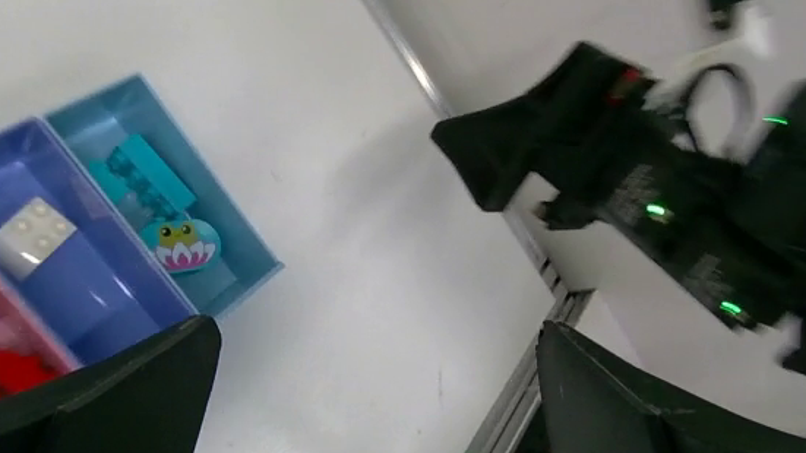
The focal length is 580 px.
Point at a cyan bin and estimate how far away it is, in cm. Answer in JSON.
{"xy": [240, 246], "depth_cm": 43.8}
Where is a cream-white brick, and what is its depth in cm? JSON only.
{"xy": [34, 237], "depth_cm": 37.1}
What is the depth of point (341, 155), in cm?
57.3
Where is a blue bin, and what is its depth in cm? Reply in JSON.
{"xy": [87, 301], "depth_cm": 40.1}
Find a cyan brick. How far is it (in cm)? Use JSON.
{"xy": [144, 180], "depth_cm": 41.0}
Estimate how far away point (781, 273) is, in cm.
25.8
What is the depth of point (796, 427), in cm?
75.5
